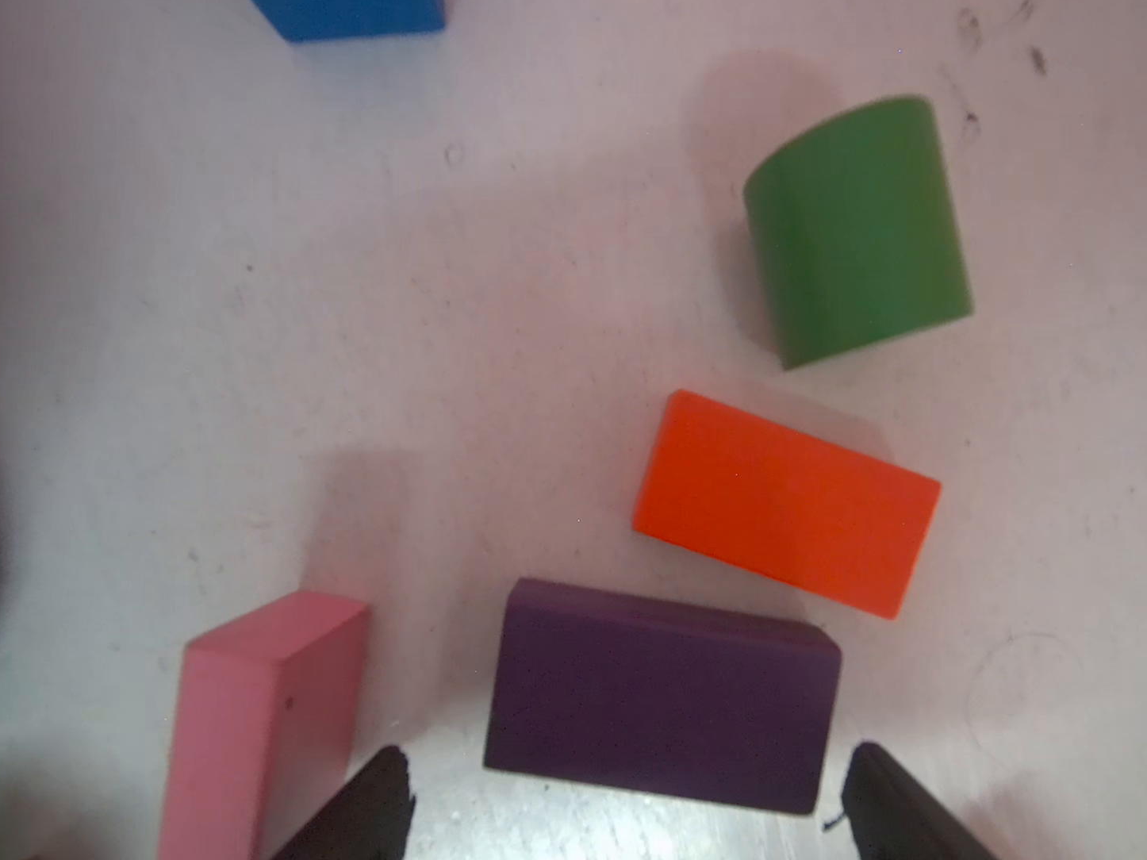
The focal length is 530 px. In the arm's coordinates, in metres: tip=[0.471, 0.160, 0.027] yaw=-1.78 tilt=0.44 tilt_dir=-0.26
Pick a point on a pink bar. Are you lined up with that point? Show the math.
Pink bar: pixel (254, 737)
Spot straight below the gripper: (630, 766)
Gap right in the image ≈ -0.056 m
Gap up in the image ≈ 0.015 m
Image right, in the arm's axes = (cos(yaw), sin(yaw)) = (cos(-1.78), sin(-1.78)) = (-0.208, -0.978)
Image up, in the arm's axes = (-sin(yaw), cos(yaw)) = (0.978, -0.208)
Move = gap right * image right + gap up * image up = -0.056 * (-0.208, -0.978) + 0.015 * (0.978, -0.208) = (0.026, 0.052) m
New position = tip + move = (0.471, 0.160) + (0.026, 0.052) = (0.497, 0.212) m
Length of the move = sqrt(0.026^2 + 0.052^2) = 0.058 m
Lined up (within 0.02 m)? 0.058 >= 0.02, so no
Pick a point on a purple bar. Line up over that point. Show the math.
Purple bar: pixel (657, 696)
Spot straight below the gripper: (630, 766)
Gap right in the image ≈ 0.006 m
Gap up in the image ≈ 0.012 m
Image right, in the arm's axes = (cos(yaw), sin(yaw)) = (cos(-1.78), sin(-1.78)) = (-0.208, -0.978)
Image up, in the arm's axes = (-sin(yaw), cos(yaw)) = (0.978, -0.208)
Move = gap right * image right + gap up * image up = 0.006 * (-0.208, -0.978) + 0.012 * (0.978, -0.208) = (0.010, -0.008) m
New position = tip + move = (0.471, 0.160) + (0.010, -0.008) = (0.481, 0.152) m
Length of the move = sqrt(0.010^2 + (-0.008)^2) = 0.013 m
Lined up already (within 0.02 m)? 0.013 < 0.02, so yes
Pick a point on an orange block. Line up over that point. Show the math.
Orange block: pixel (784, 499)
Spot straight below the gripper: (630, 766)
Gap right in the image ≈ 0.028 m
Gap up in the image ≈ 0.047 m
Image right, in the arm's axes = (cos(yaw), sin(yaw)) = (cos(-1.78), sin(-1.78)) = (-0.208, -0.978)
Image up, in the arm's axes = (-sin(yaw), cos(yaw)) = (0.978, -0.208)
Move = gap right * image right + gap up * image up = 0.028 * (-0.208, -0.978) + 0.047 * (0.978, -0.208) = (0.040, -0.037) m
New position = tip + move = (0.471, 0.160) + (0.040, -0.037) = (0.511, 0.123) m
Length of the move = sqrt(0.040^2 + (-0.037)^2) = 0.054 m
Lined up already (within 0.02 m)? 0.054 >= 0.02, so no
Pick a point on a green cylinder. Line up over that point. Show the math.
Green cylinder: pixel (857, 226)
Spot straight below the gripper: (630, 766)
Gap right in the image ≈ 0.033 m
Gap up in the image ≈ 0.086 m
Image right, in the arm's axes = (cos(yaw), sin(yaw)) = (cos(-1.78), sin(-1.78)) = (-0.208, -0.978)
Image up, in the arm's axes = (-sin(yaw), cos(yaw)) = (0.978, -0.208)
Move = gap right * image right + gap up * image up = 0.033 * (-0.208, -0.978) + 0.086 * (0.978, -0.208) = (0.077, -0.050) m
New position = tip + move = (0.471, 0.160) + (0.077, -0.050) = (0.548, 0.110) m
Length of the move = sqrt(0.077^2 + (-0.050)^2) = 0.092 m
Lined up already (within 0.02 m)? 0.092 >= 0.02, so no
